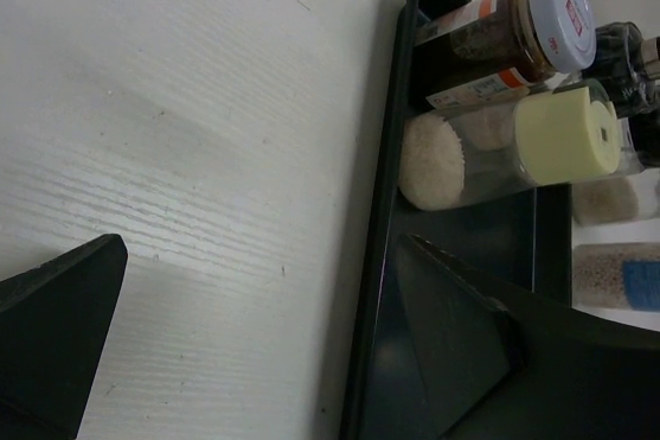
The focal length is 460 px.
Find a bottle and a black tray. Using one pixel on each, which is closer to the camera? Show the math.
Bottle: pixel (526, 32), depth ~ 25.0 cm
Black tray: pixel (513, 237), depth ~ 37.7 cm
Depths: 25.0 < 37.7
Closer to the camera: bottle
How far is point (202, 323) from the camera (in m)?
0.20
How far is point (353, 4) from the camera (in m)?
0.29
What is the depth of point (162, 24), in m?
0.20
